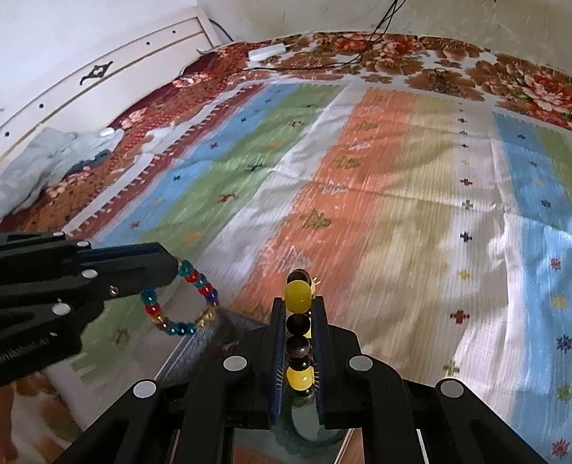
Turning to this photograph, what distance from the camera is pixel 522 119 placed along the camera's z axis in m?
0.49

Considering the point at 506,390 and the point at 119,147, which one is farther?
the point at 119,147

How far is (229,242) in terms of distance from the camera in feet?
1.18

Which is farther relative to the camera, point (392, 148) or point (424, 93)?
point (424, 93)

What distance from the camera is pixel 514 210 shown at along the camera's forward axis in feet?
1.01

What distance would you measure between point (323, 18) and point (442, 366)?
45.42 inches

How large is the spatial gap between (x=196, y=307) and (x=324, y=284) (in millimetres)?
139

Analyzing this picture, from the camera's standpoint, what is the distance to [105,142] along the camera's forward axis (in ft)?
2.15

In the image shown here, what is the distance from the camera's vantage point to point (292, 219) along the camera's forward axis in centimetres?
37.7

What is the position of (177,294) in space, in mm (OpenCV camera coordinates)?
(-124, 70, 312)

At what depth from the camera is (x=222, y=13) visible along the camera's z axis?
3.374 ft

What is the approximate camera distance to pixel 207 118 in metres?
0.67

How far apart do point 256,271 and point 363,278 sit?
0.12m

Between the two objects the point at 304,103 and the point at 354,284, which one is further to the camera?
the point at 304,103

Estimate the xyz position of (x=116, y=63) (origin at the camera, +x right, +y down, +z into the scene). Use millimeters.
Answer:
(-618, -605, 795)

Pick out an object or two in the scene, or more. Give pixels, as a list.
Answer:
- yellow-and-black bead bracelet [299, 332]
- green bangle [304, 441]

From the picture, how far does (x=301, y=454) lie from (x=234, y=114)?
0.67 metres

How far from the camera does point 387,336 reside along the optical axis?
0.808ft
